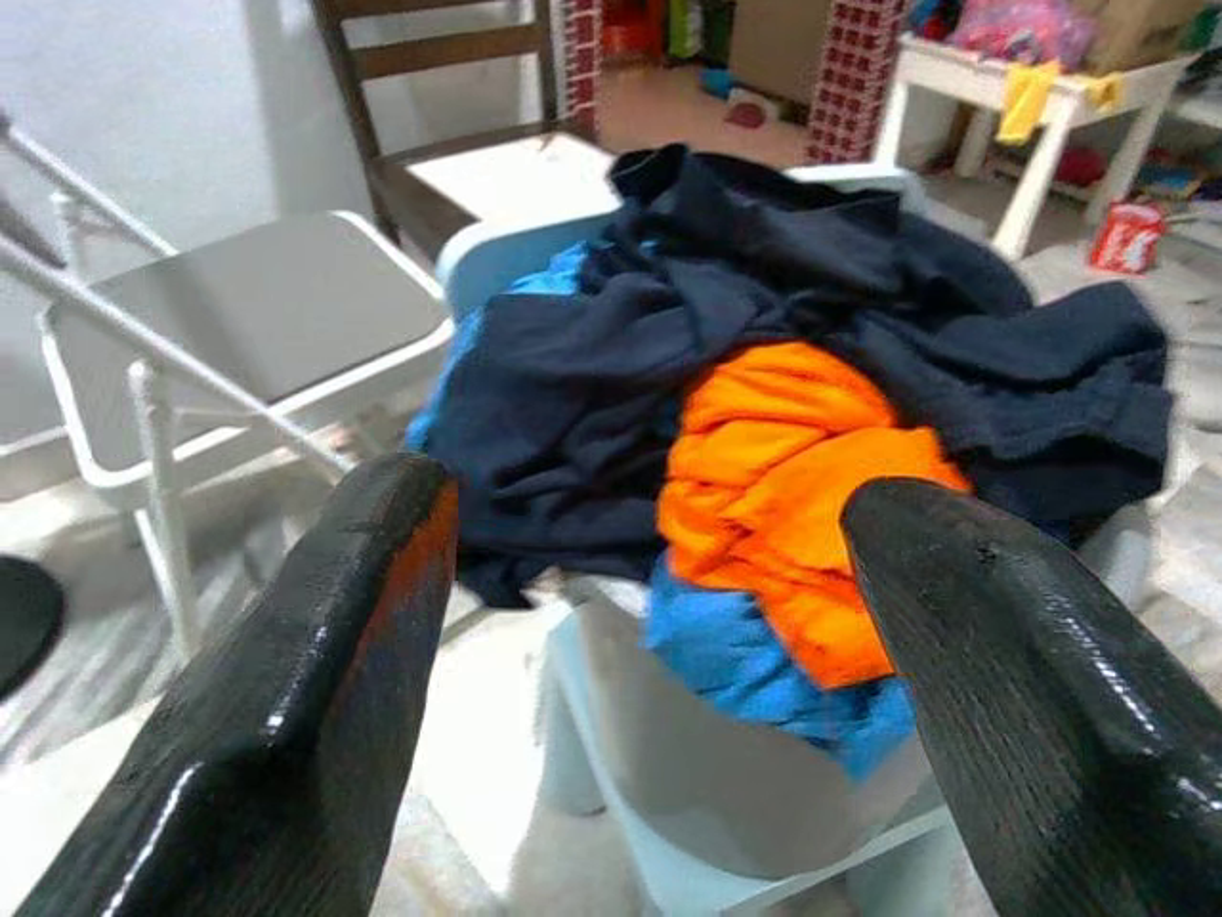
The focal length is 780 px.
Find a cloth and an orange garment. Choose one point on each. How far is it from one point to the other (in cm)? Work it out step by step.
Cloth: at (715, 639), depth: about 30.8 cm
Orange garment: at (787, 428), depth: about 35.0 cm
Difference across the image: about 9.3 cm
Depth difference = 35.0 - 30.8 = 4.2 cm
Straight-line distance = sqrt(difference across the image^2 + depth difference^2) = sqrt(9.3^2 + 4.2^2) = 10.2 cm
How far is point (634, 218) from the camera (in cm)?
43.4
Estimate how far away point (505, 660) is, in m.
1.024
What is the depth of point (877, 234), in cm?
46.7
